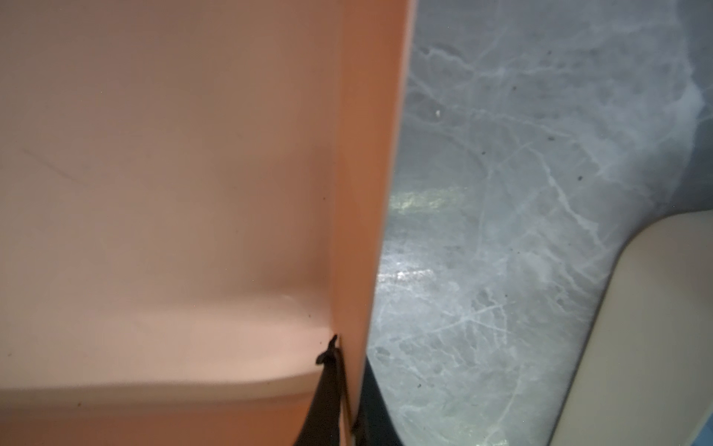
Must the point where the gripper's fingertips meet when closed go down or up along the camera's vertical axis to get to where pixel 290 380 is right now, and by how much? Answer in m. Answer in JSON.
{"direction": "down", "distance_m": 0.021}

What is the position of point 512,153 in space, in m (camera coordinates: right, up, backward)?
(0.057, 0.021, -0.087)

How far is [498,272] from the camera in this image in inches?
4.12

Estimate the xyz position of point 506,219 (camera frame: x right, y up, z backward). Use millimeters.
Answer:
(61, 0, -96)

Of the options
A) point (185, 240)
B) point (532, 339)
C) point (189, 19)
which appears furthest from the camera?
point (532, 339)

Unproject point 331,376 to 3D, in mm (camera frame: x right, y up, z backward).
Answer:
(-5, -45, -77)

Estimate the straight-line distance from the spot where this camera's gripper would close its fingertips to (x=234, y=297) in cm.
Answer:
5.1

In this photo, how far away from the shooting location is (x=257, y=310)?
0.103 metres

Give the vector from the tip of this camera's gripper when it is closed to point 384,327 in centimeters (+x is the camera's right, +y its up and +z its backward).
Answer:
(1.5, 0.6, -1.5)

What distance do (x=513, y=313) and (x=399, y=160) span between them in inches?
3.47

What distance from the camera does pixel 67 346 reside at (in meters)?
0.098

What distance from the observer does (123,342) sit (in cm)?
10.1

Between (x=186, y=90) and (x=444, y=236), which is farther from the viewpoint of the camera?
(x=444, y=236)

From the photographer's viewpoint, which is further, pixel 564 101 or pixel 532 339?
pixel 532 339

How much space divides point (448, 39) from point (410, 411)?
15.6 cm

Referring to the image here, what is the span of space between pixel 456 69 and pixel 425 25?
1.5 centimetres

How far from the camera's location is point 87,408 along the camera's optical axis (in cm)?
10.9

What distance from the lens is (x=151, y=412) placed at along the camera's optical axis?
111 mm

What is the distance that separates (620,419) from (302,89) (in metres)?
0.179

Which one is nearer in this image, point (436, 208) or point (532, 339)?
point (436, 208)

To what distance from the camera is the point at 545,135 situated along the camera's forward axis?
0.281 ft

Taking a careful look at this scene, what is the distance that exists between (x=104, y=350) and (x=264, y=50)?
0.124m

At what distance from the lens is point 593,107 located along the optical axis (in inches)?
3.29

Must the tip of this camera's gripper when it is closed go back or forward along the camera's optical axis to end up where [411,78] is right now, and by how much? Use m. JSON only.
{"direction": "back", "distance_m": 0.021}

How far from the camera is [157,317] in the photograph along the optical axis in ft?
0.323

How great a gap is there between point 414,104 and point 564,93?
0.166 ft

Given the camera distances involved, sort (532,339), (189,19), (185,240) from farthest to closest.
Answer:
(532,339) > (185,240) > (189,19)
